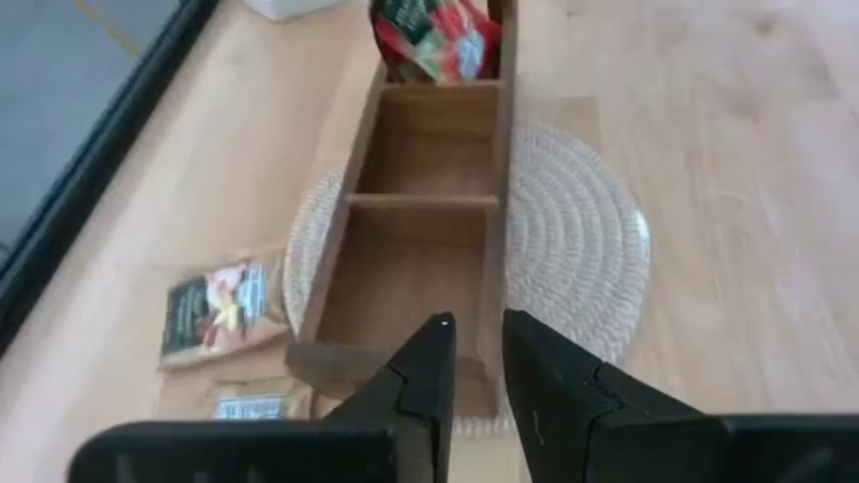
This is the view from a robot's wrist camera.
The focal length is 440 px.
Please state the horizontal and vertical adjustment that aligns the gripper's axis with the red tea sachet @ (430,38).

left by 0.012 m, then up by 0.081 m

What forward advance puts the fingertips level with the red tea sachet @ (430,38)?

0.158 m

